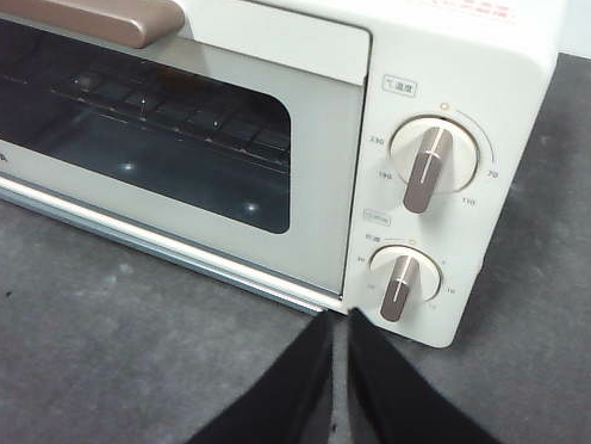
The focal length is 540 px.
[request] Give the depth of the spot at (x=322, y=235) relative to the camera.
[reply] about 27.4 centimeters
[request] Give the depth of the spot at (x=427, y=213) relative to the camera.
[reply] about 23.0 centimeters
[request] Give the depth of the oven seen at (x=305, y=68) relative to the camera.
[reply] about 21.0 centimeters
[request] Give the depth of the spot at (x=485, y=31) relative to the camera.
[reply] about 17.5 centimeters
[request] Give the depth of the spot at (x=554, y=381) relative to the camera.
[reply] about 30.6 centimeters
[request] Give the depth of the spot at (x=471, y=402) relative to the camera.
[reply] about 29.7 centimeters
